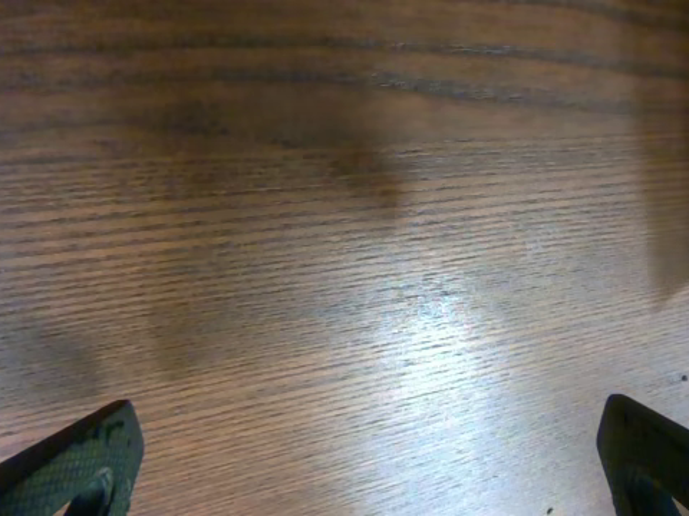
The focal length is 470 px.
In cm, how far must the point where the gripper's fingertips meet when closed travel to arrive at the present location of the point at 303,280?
3.6

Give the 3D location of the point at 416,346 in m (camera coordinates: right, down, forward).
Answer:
(0.021, 0.025, 0.131)

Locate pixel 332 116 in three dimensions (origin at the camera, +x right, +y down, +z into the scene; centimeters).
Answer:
(-0.2, -3.0, 9.8)

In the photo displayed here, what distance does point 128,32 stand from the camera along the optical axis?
0.082 m

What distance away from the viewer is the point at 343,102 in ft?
0.320

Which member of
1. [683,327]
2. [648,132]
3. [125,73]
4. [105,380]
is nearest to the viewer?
[125,73]

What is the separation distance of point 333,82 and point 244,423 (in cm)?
8.7

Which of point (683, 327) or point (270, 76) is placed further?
point (683, 327)

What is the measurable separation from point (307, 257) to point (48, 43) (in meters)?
0.061

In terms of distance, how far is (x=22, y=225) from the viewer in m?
0.088

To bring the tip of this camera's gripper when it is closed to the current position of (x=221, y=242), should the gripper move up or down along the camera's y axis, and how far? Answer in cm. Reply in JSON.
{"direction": "up", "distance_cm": 3.7}

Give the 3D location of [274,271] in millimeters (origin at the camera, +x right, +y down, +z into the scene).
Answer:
(-16, 3, 108)

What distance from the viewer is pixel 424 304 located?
0.413 ft

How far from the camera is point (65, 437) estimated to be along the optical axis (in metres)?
0.078

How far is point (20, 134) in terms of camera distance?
83 mm

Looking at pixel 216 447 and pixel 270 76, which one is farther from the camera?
pixel 216 447

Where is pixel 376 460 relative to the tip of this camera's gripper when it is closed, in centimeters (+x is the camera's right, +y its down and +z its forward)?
(0.5, 3.0, 5.0)

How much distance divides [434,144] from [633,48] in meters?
0.061

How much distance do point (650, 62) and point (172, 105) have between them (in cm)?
12.0

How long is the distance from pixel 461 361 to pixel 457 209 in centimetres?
5.0

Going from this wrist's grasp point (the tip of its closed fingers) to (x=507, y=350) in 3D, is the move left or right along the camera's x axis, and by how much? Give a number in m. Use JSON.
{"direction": "right", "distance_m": 0.047}

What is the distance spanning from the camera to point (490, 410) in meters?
0.153

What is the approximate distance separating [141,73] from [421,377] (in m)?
0.104

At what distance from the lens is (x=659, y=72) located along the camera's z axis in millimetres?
120

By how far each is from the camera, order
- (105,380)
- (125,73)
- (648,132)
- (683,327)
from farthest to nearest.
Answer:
(683,327) > (648,132) > (105,380) > (125,73)

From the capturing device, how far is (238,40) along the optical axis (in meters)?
0.087

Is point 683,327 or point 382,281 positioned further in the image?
point 683,327
